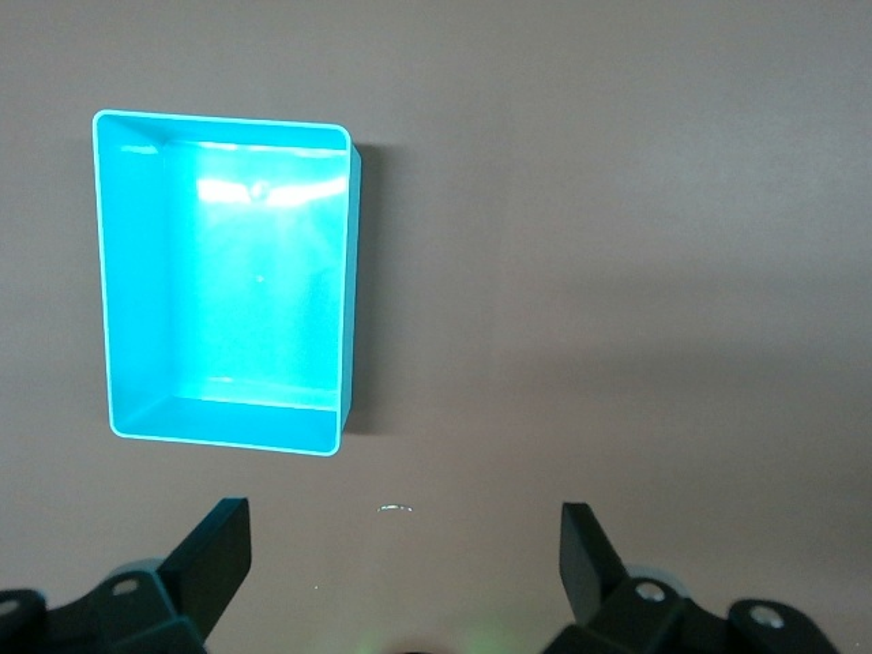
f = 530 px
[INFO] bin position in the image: column 348, row 273
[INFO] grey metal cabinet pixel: not in the image
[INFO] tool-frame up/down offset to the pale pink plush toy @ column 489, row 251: not in view
